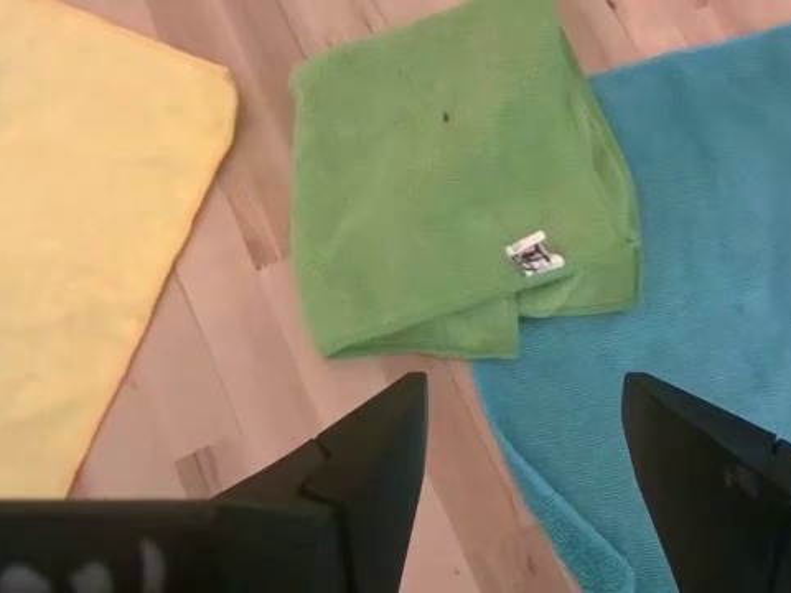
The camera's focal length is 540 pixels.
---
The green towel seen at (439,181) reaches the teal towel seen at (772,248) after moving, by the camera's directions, 18.2 cm to the right, 3.3 cm down and 1.4 cm forward.
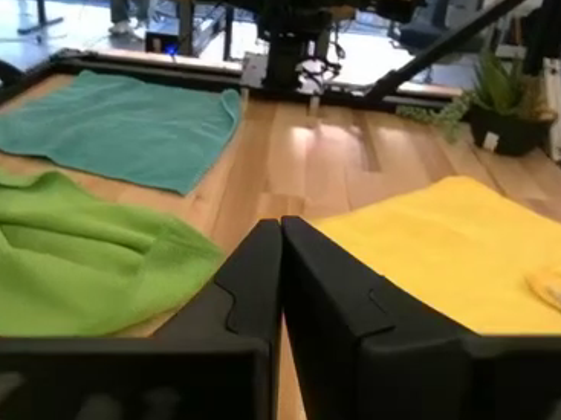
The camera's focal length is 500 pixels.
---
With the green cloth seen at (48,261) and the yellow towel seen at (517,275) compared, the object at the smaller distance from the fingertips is the green cloth.
